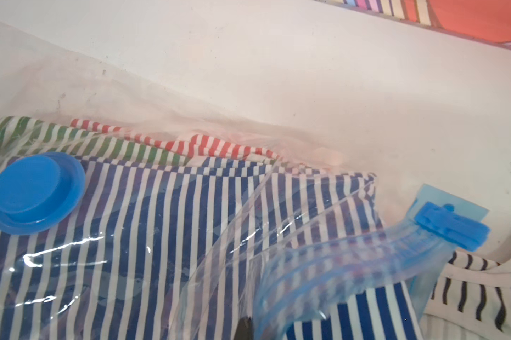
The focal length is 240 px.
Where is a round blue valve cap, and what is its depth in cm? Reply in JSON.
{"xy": [39, 188], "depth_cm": 13.9}
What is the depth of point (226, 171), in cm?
20.0
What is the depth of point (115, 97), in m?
0.225
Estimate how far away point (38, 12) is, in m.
0.243
